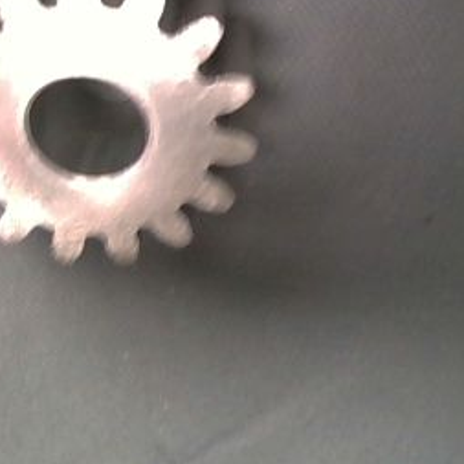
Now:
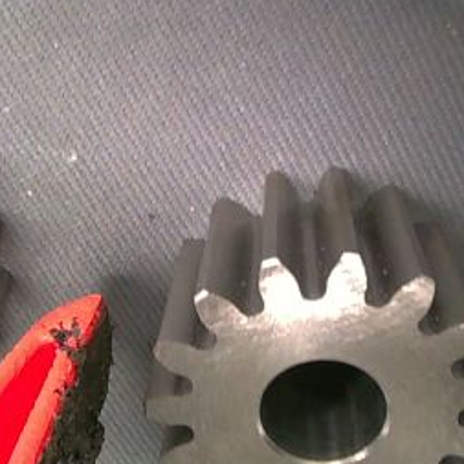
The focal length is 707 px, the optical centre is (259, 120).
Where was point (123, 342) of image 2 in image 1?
out of view
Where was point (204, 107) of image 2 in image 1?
out of view
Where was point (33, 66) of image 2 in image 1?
out of view
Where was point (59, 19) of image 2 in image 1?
out of view
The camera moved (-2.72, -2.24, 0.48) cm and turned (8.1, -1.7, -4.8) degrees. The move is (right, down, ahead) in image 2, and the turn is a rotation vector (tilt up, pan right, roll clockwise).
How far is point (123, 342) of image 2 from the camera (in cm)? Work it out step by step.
In image 1: out of view, so can't triangulate
Depth by eye ≈ 10.9 cm
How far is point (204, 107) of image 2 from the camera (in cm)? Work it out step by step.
In image 1: out of view, so can't triangulate
Depth by eye ≈ 9.7 cm
